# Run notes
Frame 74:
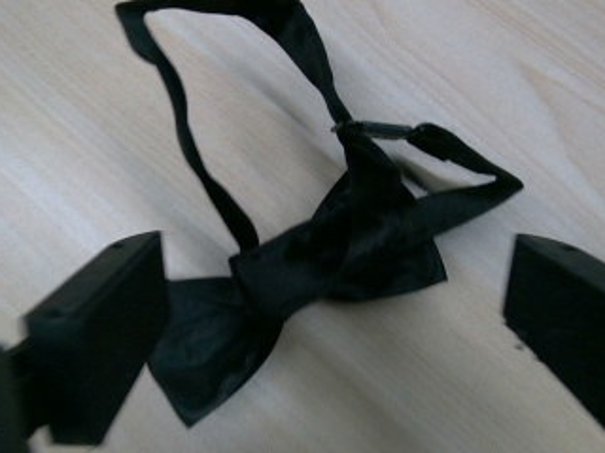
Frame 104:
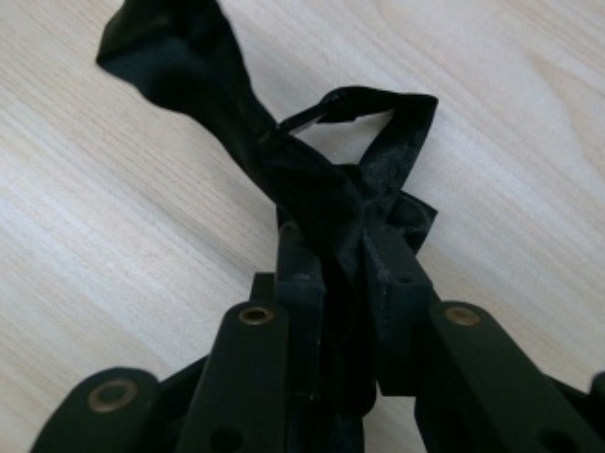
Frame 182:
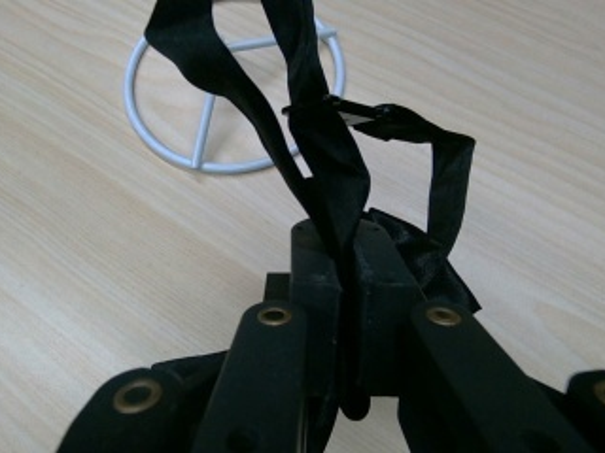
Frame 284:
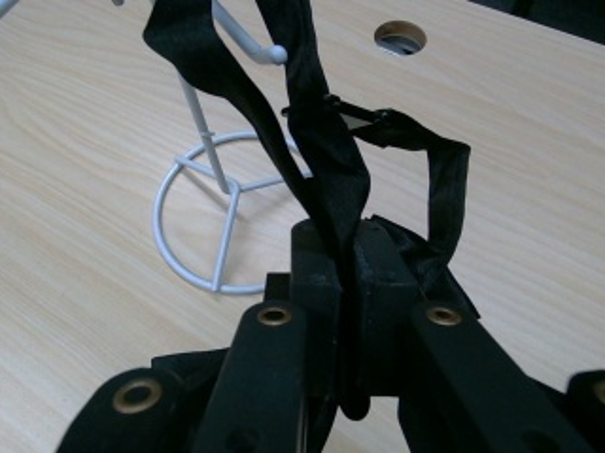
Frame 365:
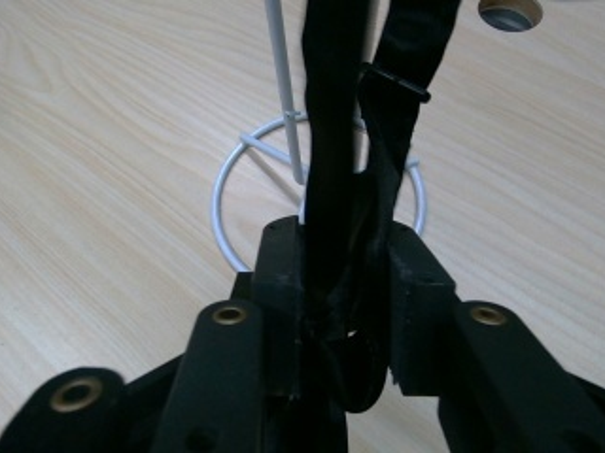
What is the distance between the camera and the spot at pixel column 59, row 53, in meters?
0.337
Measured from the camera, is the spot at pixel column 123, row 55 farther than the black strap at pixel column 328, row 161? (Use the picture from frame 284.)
yes
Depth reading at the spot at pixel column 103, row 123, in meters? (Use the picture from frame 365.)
0.305
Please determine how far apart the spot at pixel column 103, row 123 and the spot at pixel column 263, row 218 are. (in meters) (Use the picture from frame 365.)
0.149
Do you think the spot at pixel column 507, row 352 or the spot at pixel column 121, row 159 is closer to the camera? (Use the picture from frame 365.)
spot at pixel column 507, row 352
